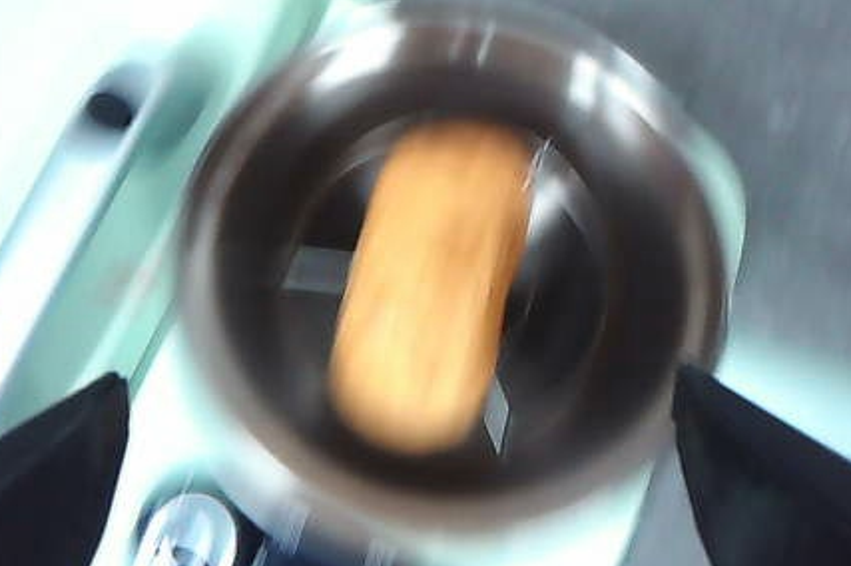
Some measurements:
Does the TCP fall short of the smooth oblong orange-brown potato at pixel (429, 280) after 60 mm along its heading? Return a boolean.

True

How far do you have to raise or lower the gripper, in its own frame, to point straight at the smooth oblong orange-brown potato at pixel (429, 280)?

41 mm down

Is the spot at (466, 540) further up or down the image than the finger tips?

Down

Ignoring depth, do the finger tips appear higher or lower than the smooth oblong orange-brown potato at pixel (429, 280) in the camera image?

Lower

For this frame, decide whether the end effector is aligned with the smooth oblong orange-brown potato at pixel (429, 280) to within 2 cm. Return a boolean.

False

